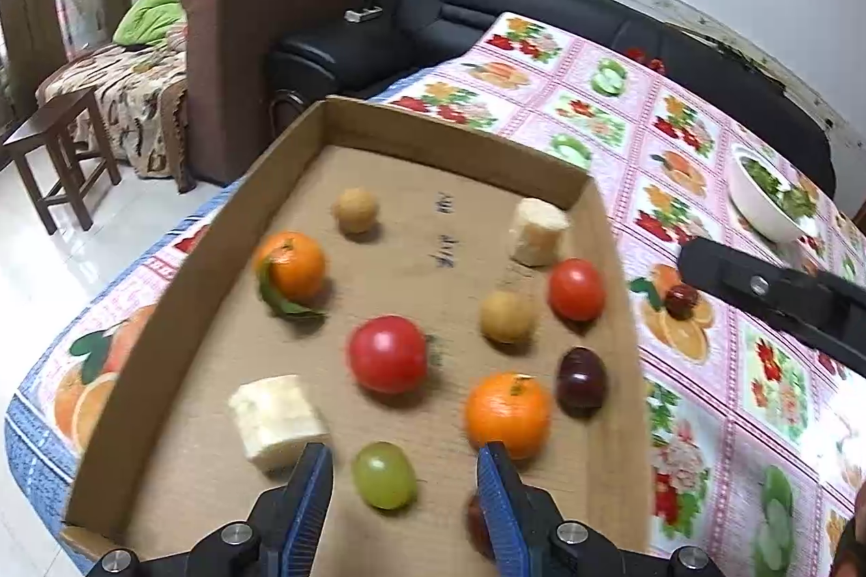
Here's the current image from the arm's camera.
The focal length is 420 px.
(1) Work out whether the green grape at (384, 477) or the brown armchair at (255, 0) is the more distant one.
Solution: brown armchair
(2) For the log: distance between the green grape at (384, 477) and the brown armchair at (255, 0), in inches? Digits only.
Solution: 53
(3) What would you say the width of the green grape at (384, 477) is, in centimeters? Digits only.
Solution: 2
